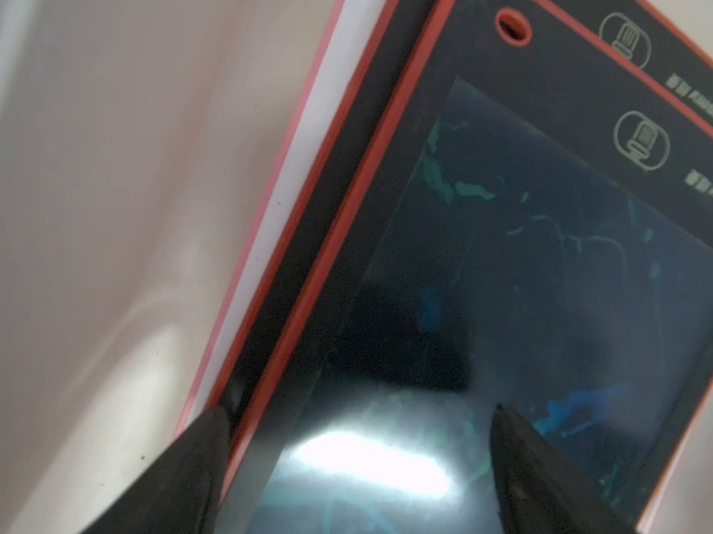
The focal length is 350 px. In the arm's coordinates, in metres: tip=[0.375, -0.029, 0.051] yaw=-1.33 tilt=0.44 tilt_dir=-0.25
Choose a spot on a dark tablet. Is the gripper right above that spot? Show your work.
Dark tablet: at (552, 245)
Going straight down, the gripper lands at: (348, 421)
Error right in the image ≈ 0.061 m
Error up in the image ≈ 0.045 m
Image right, in the arm's axes = (cos(yaw), sin(yaw)) = (cos(-1.33), sin(-1.33)) = (0.238, -0.971)
Image up, in the arm's axes = (-sin(yaw), cos(yaw)) = (0.971, 0.238)
Move = error right · image right + error up · image up = 0.061 · (0.238, -0.971) + 0.045 · (0.971, 0.238) = (0.058, -0.049) m
Target = tip + move = (0.375, -0.029) + (0.058, -0.049) = (0.433, -0.078) m
Distance to move = √(0.058² + (-0.049)²) = 0.076 m
Lined up (within 0.02 m)? 0.076 ≥ 0.02, so no
